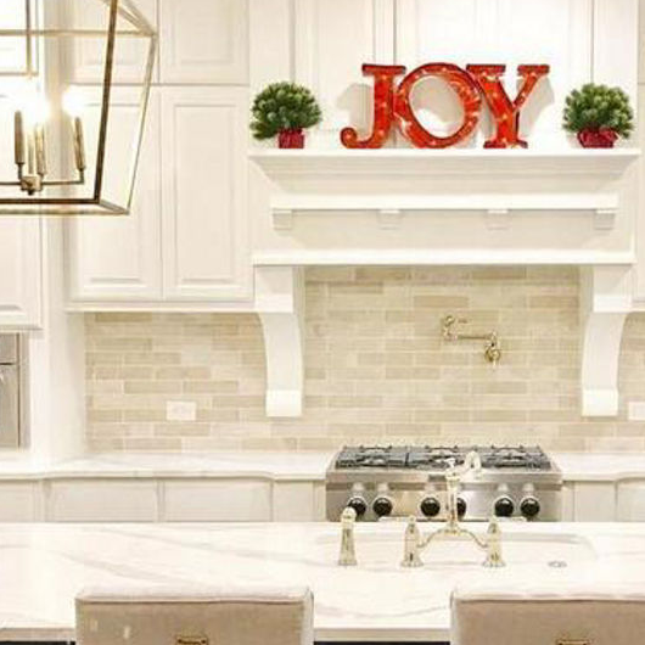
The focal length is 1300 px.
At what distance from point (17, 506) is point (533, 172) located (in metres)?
2.32

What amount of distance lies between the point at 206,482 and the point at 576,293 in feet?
5.62

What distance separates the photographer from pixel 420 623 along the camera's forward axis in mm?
2437

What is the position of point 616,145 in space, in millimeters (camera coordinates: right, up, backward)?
(1115, 673, -4874)

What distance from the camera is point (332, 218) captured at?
16.4 ft

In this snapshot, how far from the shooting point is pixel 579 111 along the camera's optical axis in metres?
4.78

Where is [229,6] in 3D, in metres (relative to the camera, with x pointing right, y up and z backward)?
(-0.36, 1.23, -5.13)

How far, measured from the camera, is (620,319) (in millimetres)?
5068

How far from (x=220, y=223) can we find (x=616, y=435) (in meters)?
1.86

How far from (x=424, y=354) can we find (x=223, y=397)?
863mm

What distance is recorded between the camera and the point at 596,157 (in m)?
4.81

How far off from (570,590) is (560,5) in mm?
3265

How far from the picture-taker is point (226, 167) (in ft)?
16.8

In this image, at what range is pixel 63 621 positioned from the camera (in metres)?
2.52

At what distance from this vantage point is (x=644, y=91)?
16.6ft

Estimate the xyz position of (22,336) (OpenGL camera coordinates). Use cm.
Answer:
(-114, -6, -507)

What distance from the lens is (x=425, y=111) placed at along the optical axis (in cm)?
497

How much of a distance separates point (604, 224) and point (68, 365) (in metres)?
2.19
